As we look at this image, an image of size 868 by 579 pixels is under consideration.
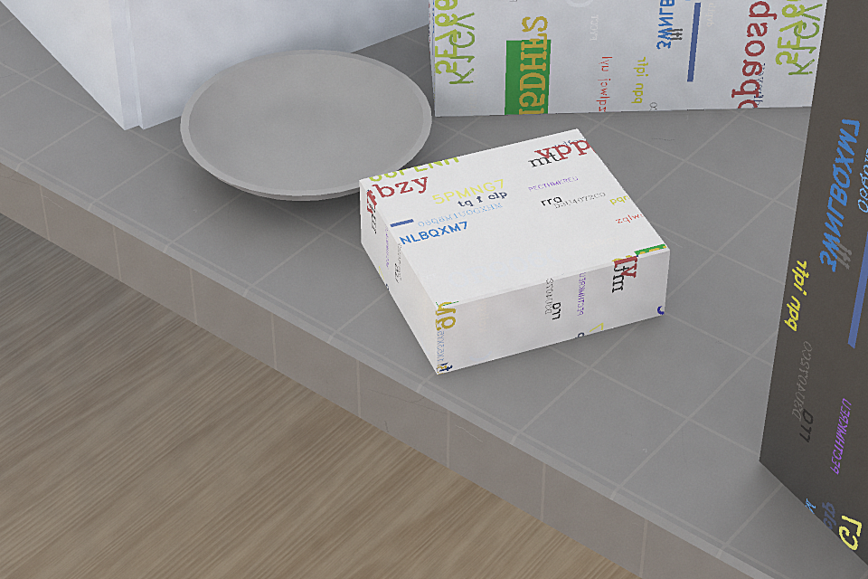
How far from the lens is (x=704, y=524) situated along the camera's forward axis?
0.588 m

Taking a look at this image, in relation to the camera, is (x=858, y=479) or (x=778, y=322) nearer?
(x=858, y=479)

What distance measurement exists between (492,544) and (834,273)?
0.887 m

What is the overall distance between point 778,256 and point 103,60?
0.255 metres

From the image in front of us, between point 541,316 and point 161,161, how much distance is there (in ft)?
0.555

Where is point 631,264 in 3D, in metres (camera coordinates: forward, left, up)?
(0.639, -0.063, 0.008)

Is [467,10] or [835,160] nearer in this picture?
[835,160]

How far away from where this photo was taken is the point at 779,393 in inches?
22.97

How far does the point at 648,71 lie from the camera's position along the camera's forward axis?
0.737 meters

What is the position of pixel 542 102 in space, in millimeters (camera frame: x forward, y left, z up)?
(744, -40, 70)

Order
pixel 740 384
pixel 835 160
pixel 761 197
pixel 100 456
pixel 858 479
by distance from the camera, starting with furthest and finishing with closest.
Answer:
pixel 100 456, pixel 761 197, pixel 740 384, pixel 858 479, pixel 835 160

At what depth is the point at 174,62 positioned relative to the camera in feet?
2.402

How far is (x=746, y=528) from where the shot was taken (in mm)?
587

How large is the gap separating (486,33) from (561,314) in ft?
0.432

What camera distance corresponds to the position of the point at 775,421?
591 mm

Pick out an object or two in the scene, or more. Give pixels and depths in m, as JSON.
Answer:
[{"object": "bowl", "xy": [305, 123], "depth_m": 0.737}]

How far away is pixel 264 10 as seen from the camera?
743 mm

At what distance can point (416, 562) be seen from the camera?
139.1 centimetres
